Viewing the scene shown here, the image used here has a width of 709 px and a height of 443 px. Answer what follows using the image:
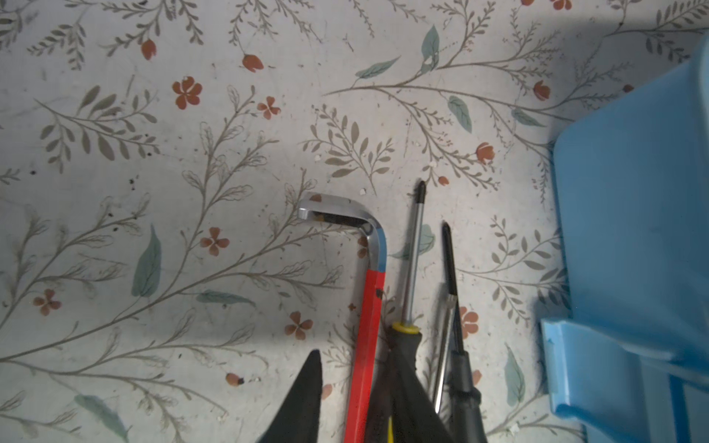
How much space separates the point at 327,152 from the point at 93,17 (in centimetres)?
14.6

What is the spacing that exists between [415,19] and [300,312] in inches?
6.91

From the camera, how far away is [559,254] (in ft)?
0.49

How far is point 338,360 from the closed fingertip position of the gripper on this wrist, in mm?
47

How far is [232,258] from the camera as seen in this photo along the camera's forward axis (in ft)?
0.44

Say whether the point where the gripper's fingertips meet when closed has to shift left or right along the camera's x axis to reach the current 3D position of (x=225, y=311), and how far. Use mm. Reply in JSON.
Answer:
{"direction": "left", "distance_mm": 69}

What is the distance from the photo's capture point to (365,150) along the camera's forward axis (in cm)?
14.4

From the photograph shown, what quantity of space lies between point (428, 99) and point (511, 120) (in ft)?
0.17

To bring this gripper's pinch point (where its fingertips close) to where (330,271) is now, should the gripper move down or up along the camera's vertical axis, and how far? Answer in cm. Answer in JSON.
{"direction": "up", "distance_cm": 2.5}

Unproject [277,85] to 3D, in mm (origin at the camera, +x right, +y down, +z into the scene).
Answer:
(-45, -73, 143)

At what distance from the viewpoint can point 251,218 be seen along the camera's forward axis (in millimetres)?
137

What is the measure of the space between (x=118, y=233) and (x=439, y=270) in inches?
6.93

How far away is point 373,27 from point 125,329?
0.21m

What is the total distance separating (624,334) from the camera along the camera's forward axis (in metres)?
0.11

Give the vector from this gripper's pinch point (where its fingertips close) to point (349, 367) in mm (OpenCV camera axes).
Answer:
(-2, 23, 42)

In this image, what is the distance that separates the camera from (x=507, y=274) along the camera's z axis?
145 mm

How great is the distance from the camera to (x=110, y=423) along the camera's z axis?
0.13m

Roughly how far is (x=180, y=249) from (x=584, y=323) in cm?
21.2

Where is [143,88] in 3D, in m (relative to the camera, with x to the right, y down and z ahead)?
(-0.117, -0.069, 0.137)

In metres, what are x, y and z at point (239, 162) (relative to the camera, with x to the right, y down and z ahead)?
(-0.065, -0.031, 0.139)

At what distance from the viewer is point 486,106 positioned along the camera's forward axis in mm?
151

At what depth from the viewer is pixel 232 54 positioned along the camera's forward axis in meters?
0.14
